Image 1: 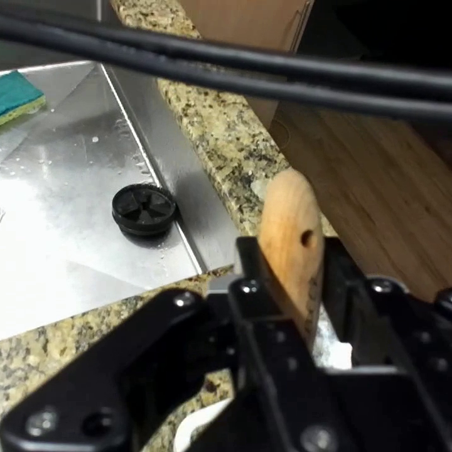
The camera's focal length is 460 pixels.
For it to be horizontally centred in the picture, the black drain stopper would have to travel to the right.
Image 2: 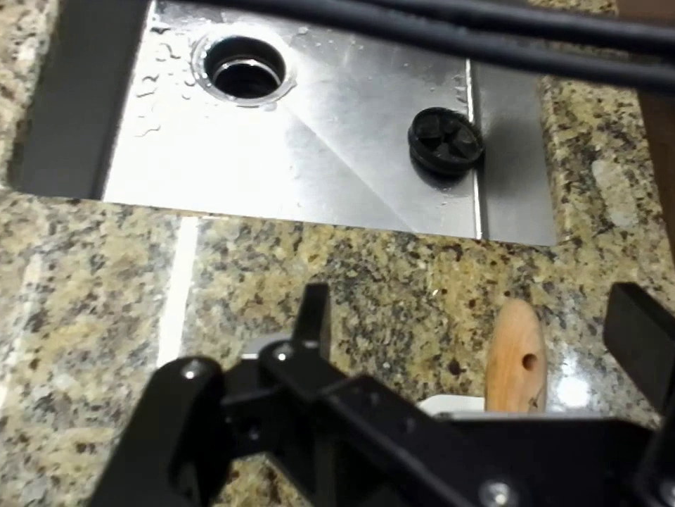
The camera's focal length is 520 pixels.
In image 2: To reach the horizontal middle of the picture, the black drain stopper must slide left.
